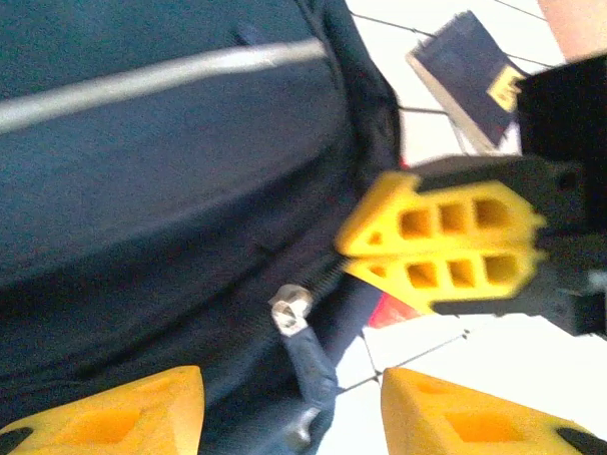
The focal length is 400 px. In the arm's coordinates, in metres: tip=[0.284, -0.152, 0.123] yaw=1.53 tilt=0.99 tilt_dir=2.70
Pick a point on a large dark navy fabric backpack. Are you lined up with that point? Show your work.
Large dark navy fabric backpack: pixel (171, 154)
Spot straight below the gripper: (212, 395)
Gap right in the image ~ -0.027 m
Gap up in the image ~ 0.080 m
Image right, in the arm's axes = (cos(yaw), sin(yaw)) = (cos(1.53), sin(1.53)) = (0.041, 0.999)
Image up, in the arm's axes = (-sin(yaw), cos(yaw)) = (-0.999, 0.041)
Move = gap right * image right + gap up * image up = -0.027 * (0.041, 0.999) + 0.080 * (-0.999, 0.041) = (-0.081, -0.024) m
Goal = tip + move = (0.284, -0.152) + (-0.081, -0.024) = (0.203, -0.176) m
Distance to move = sqrt((-0.081)**2 + (-0.024)**2) = 0.084 m
Lined up (within 0.02 m)? 0.084 >= 0.02, so no
